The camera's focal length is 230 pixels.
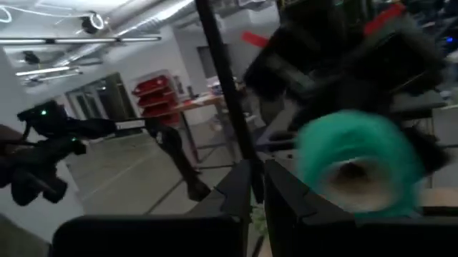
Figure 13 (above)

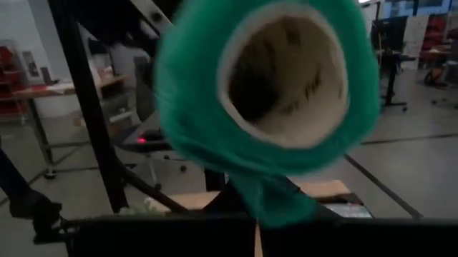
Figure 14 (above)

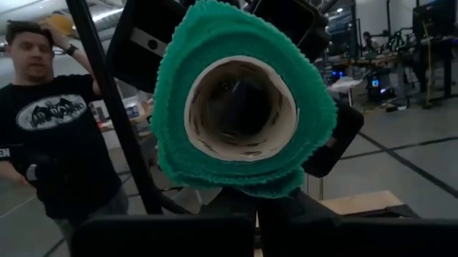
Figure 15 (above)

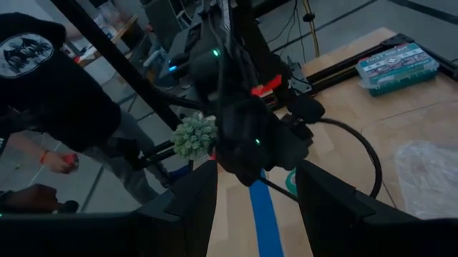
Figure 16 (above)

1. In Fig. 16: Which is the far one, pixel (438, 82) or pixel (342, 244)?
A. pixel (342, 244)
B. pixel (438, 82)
B
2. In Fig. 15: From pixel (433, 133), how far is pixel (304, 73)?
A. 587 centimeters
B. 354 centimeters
B
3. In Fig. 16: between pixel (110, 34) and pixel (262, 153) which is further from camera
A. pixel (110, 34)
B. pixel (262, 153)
A
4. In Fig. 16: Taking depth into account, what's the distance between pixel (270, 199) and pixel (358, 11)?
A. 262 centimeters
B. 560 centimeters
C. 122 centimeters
A
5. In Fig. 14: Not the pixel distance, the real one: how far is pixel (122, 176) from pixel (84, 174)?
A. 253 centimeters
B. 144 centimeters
A
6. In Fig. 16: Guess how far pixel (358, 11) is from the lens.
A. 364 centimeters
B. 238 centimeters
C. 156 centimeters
B
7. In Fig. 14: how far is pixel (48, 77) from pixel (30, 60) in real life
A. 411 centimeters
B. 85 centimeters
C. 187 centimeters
C
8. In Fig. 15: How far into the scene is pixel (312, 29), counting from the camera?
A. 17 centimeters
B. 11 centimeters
A
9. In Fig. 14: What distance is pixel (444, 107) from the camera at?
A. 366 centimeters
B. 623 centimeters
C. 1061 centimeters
A
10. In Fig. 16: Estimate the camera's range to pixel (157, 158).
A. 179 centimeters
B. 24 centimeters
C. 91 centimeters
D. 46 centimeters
C
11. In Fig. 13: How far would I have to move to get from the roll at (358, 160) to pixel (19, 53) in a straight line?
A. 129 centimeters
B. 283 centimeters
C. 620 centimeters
C
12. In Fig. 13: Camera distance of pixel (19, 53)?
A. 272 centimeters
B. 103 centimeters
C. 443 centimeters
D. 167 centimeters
C
